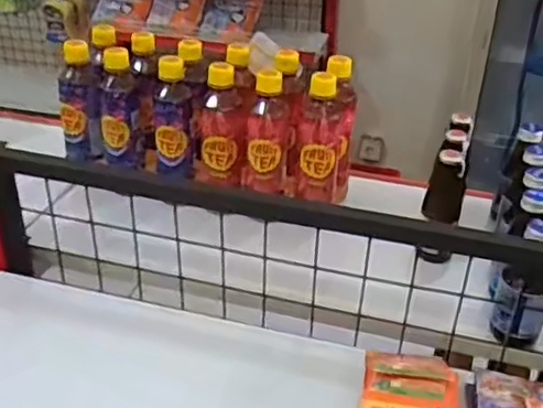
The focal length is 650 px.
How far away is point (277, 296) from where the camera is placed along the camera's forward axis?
71.4cm

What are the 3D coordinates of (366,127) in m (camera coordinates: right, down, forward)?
(0.382, -0.309, 2.637)

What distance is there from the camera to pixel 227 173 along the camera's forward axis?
86.0cm

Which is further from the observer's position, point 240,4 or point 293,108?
point 240,4

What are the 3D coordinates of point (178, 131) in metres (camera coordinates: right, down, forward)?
(-0.120, -0.094, 0.851)

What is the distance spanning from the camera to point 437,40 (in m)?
2.535

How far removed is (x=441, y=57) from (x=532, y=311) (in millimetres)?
2070

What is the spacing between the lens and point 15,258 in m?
0.788

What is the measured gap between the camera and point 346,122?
33.96 inches

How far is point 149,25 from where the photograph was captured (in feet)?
7.871

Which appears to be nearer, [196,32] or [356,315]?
[356,315]

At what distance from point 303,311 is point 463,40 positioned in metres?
2.103

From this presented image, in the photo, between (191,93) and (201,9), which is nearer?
(191,93)

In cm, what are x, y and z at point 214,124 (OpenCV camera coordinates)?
(-7.0, -9.8, 80.3)

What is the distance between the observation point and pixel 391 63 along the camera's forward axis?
2.549 meters

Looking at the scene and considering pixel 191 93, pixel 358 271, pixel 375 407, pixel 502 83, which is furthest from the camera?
pixel 502 83

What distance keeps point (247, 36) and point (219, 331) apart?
1.875m

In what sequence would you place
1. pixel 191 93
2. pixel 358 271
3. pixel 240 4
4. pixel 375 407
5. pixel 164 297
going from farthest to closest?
pixel 240 4 > pixel 191 93 > pixel 164 297 > pixel 358 271 > pixel 375 407

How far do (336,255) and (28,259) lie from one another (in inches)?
15.37

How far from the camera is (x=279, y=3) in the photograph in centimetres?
241.0

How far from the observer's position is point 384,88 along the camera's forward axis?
258.1 cm

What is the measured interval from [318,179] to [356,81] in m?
1.884

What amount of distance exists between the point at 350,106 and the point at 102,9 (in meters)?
1.939
